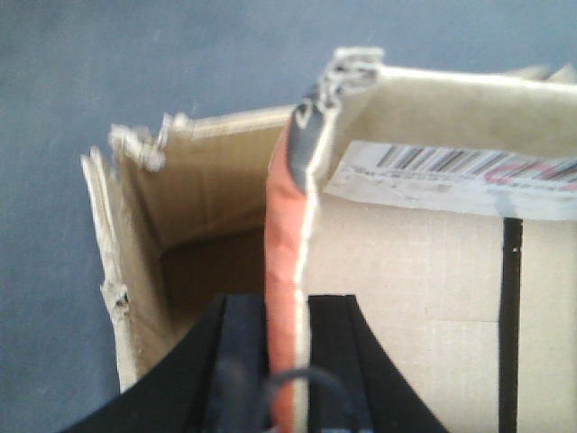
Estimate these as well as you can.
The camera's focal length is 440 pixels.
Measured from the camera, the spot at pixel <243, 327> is 9.3 centimeters away.
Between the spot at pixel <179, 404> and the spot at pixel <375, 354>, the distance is 3.7 centimeters.
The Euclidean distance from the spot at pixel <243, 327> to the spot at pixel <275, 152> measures 4.3 centimeters.
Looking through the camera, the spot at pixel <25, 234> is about 42.1 centimeters away.
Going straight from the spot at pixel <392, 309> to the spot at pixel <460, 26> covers 53.7 centimeters.
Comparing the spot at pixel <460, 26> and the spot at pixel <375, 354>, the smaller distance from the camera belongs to the spot at pixel <375, 354>.
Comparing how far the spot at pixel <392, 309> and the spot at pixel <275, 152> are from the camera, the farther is the spot at pixel <392, 309>.
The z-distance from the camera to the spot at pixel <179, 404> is 6.8 centimeters.
